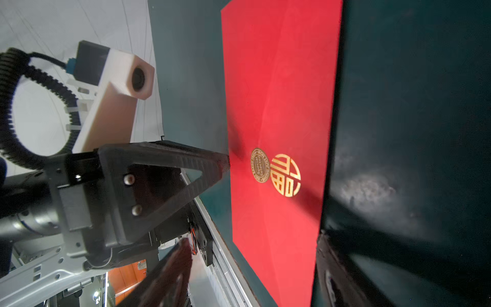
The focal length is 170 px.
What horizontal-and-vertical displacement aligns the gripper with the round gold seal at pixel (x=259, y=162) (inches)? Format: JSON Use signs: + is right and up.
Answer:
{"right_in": 0.3, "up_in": 0.9}
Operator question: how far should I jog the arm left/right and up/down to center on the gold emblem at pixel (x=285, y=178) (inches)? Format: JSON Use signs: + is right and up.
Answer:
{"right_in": 0.9, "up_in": 0.9}
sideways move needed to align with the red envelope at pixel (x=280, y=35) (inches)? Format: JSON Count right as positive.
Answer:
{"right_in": 0.6}
